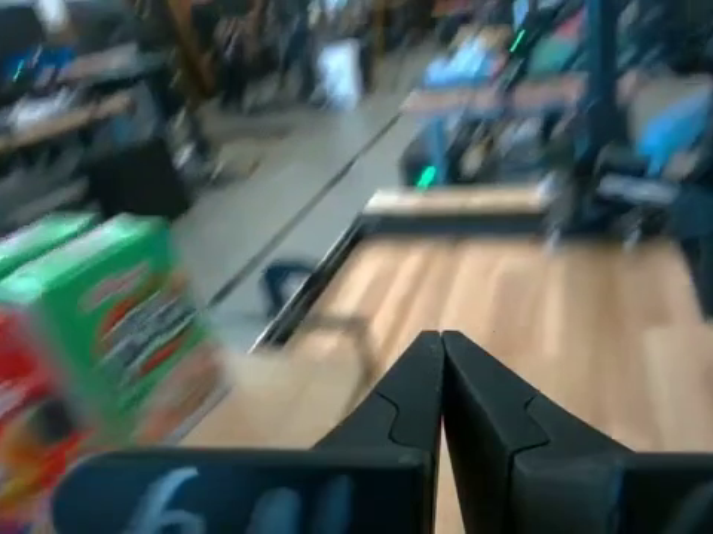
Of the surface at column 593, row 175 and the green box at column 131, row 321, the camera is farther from the surface at column 593, row 175.
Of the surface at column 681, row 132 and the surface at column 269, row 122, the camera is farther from the surface at column 269, row 122.
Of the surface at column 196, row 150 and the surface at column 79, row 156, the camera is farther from the surface at column 196, row 150.
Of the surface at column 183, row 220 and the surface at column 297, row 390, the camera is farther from the surface at column 183, row 220.
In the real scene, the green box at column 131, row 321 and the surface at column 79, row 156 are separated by 422 centimetres, point to point.
